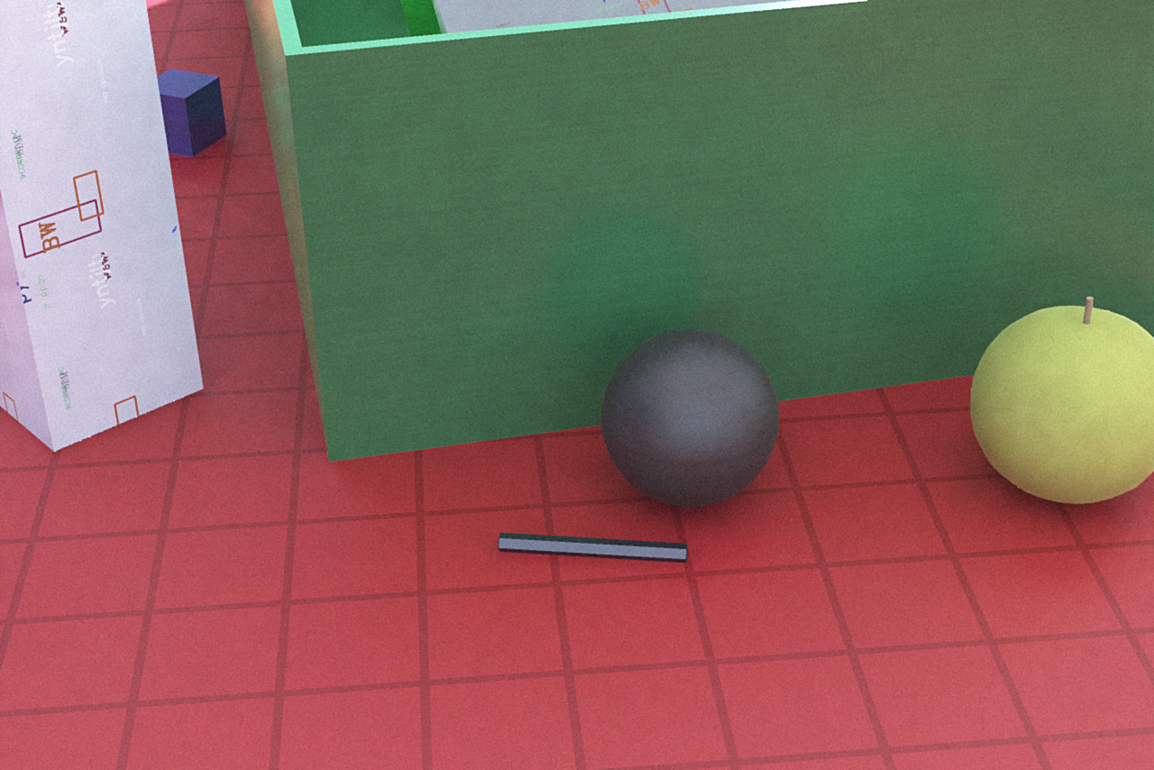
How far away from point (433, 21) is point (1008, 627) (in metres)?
0.360

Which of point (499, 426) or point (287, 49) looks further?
point (499, 426)

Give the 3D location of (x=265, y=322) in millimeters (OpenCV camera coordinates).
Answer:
(-140, -28, 809)

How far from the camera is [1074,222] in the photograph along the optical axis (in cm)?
73.1

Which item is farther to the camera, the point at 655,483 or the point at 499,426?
the point at 499,426

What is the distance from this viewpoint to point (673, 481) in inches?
25.65

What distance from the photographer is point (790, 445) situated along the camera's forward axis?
28.24 inches

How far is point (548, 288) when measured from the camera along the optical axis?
2.277 feet

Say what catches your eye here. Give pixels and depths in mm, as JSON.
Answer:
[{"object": "block", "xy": [191, 111], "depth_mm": 951}]

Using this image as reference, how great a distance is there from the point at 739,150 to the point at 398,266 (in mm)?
136

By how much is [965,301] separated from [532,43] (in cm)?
21.9

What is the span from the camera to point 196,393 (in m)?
0.758

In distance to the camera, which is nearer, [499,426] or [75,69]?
[75,69]

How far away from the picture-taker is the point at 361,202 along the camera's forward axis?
658 millimetres

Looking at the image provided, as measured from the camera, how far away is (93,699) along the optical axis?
0.597 meters

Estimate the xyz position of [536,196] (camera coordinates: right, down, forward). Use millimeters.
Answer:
(-15, -70, 672)

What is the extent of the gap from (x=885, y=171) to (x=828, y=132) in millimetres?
31

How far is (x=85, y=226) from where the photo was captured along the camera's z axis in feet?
2.265
